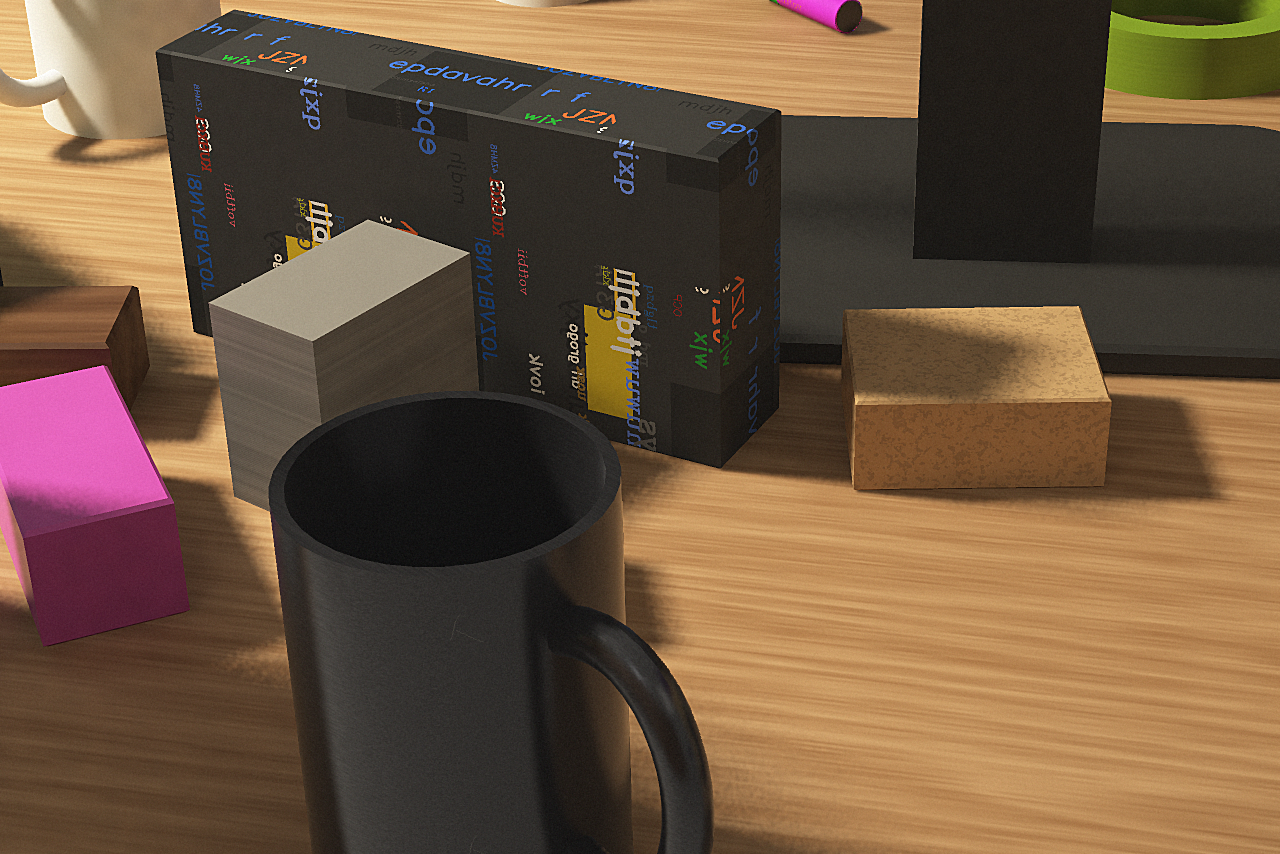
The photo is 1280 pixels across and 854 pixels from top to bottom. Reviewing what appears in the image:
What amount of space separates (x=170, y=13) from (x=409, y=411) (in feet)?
1.333

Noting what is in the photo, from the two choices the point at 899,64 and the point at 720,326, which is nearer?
the point at 720,326

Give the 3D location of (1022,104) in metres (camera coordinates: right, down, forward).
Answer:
(0.116, -0.097, 0.699)

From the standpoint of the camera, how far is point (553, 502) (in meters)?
0.482

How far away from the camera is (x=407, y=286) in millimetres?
610

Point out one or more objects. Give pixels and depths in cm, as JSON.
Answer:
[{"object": "block", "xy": [85, 509], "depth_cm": 56.7}]

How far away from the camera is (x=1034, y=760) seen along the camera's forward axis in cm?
52.9

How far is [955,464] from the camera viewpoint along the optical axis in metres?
0.625

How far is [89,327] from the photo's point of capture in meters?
0.660

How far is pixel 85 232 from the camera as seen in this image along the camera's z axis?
78.3cm

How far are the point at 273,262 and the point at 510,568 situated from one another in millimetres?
287

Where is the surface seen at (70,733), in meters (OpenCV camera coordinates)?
(-0.134, 0.072, 0.546)

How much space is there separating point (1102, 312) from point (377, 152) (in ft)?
0.727

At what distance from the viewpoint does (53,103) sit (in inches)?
33.68

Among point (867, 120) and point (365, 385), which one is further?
point (867, 120)

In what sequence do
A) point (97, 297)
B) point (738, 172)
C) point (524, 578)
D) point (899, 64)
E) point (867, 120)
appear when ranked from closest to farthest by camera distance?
point (524, 578) → point (738, 172) → point (97, 297) → point (867, 120) → point (899, 64)

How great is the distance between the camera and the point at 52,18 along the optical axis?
2.735ft

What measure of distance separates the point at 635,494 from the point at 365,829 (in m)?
0.192
